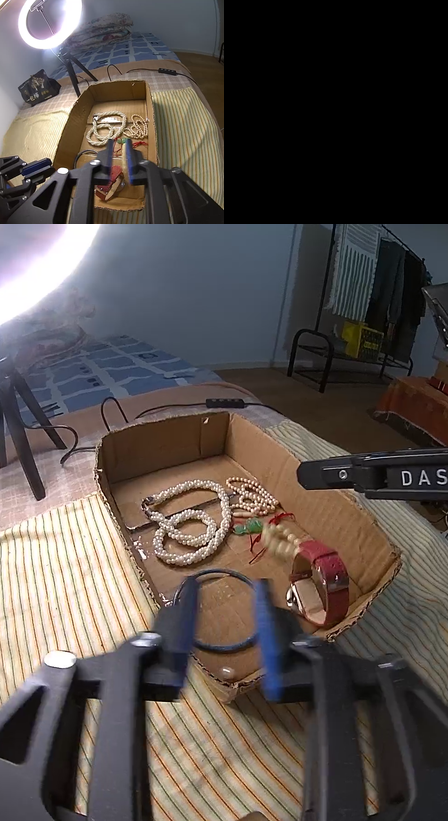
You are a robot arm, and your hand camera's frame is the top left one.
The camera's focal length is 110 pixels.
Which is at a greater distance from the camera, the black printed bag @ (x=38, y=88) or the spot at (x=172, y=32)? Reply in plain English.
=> Checking the black printed bag @ (x=38, y=88) against the spot at (x=172, y=32), the farther from the camera turns out to be the spot at (x=172, y=32).
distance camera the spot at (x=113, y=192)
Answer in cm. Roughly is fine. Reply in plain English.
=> The distance between the lens and the spot at (x=113, y=192) is 15 cm.
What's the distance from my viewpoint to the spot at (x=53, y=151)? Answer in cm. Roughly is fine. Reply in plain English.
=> From the lens, the spot at (x=53, y=151) is about 26 cm away.
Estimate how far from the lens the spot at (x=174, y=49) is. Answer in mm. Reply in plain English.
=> In camera coordinates, the spot at (x=174, y=49) has a depth of 1192 mm.
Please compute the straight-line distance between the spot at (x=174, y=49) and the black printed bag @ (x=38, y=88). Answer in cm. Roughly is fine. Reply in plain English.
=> The 3D distance between the spot at (x=174, y=49) and the black printed bag @ (x=38, y=88) comes to 171 cm.
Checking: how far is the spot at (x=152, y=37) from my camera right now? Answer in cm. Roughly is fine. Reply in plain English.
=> Measured from the camera, the spot at (x=152, y=37) is 83 cm away.
